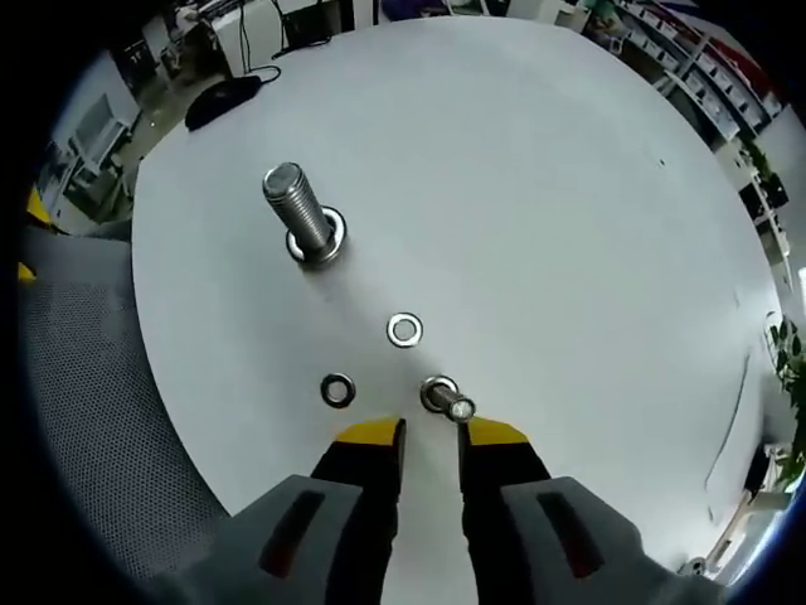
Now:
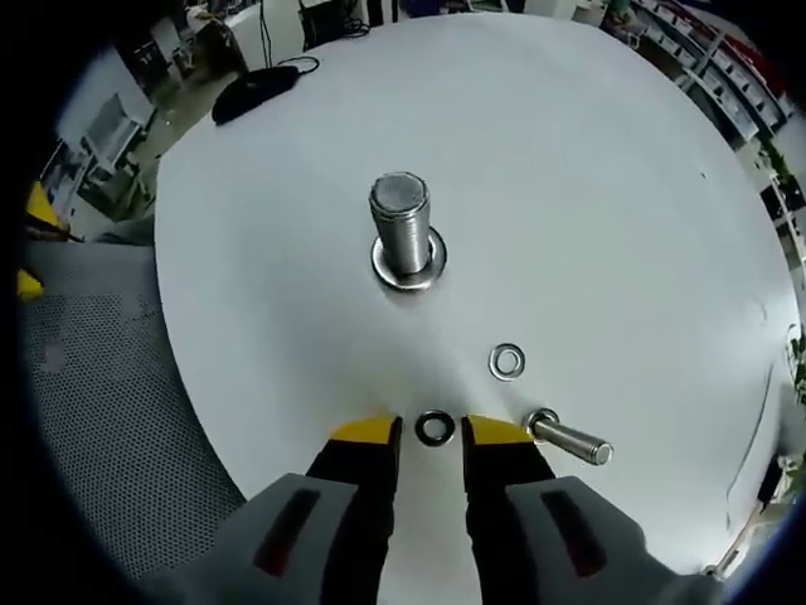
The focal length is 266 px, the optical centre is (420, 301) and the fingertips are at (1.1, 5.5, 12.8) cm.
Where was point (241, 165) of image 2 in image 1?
[207, 167]
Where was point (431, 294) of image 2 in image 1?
[338, 268]
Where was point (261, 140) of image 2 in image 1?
[225, 144]
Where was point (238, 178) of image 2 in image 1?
[203, 178]
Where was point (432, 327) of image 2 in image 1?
[338, 297]
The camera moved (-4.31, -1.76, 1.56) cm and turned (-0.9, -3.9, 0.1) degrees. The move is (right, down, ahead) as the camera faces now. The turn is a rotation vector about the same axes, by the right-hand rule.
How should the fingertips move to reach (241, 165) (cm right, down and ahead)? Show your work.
Same point in image 1: (207, 167)
Lens distortion: too large to triangulate
Depth by eye: about 16.8 cm
Right of the camera: about -15.4 cm
Down from the camera: about -11.7 cm
From the fingertips = (right, down, depth) - fingertips = (-15.4, -11.7, 16.8) - (1.1, 5.5, 12.8) = (-16.5, -17.2, 4.0) cm
Between the fingers? no
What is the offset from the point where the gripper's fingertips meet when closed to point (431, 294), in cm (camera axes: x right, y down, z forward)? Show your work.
Same point in image 1: (338, 268)
Lens distortion: small
With the camera's turn undone = (338, 268) rotated by (0.9, 3.9, -0.1) degrees = (357, 265)
Shift in x = 357 - 431 = -74 px
Pixels from centre = 357 - 420 = -63 px
Depth = (focal length * move right - pixels from centre * move ahead) / shift = (266 * (-4.31) - (-63) * 1.56) / (-74) = (-1146.46 - (-98.28)) / (-74) = -1048.18 / (-74) = 14.2 cm
Right of the camera = (x - centre x) * depth / focal length = (431 - 420) * 14.2 / 266 = 0.6 cm
Down from the camera = (y - centre y) * depth / focal length = (294 - 301) * 14.2 / 266 = -0.4 cm
From the fingertips = (right, down, depth) - fingertips = (0.6, -0.4, 14.2) - (1.1, 5.5, 12.8) = (-0.5, -5.9, 1.4) cm
Between the fingers? no
